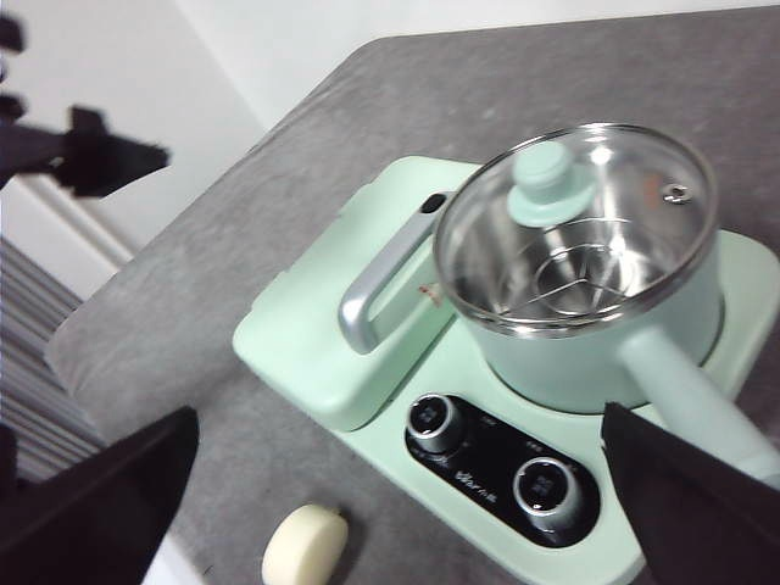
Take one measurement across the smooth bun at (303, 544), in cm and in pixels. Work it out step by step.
True size ≈ 5.5 cm
Opposite edges: (268, 544), (346, 544)
Size in pixels = 346 - 268 = 78 px
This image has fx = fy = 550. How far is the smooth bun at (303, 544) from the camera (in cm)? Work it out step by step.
Distance from the camera = focal length · true size / size in pixels = 550 · 5.5 / 78 = 38.8 cm
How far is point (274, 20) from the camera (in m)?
1.21
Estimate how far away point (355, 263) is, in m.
0.46
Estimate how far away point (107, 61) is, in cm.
129.8
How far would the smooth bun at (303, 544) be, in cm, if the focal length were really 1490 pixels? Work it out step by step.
Distance from the camera = focal length · true size / size in pixels = 1490 · 5.5 / 78 = 105.1 cm
